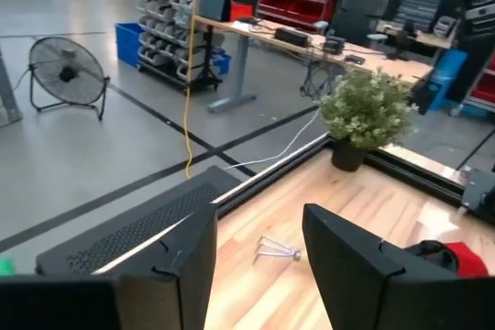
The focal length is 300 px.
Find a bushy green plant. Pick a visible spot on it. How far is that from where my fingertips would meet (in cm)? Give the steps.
Where the fingertips would meet: at (262, 219), depth: about 11.0 cm
Bushy green plant: at (366, 110), depth: about 56.5 cm
Ahead = object depth - fingertip depth = 56.5 - 11.0 = 45.5 cm
Right of the fingertips: about 24.0 cm
Down from the fingertips: about -12.9 cm
Straight-line distance = sqrt(ahead^2 + right^2 + down^2) = sqrt(45.5^2 + 24.0^2 + (-12.9)^2) = 53.0 cm
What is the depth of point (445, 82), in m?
3.452
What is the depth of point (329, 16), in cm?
437.4
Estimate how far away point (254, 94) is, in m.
3.293
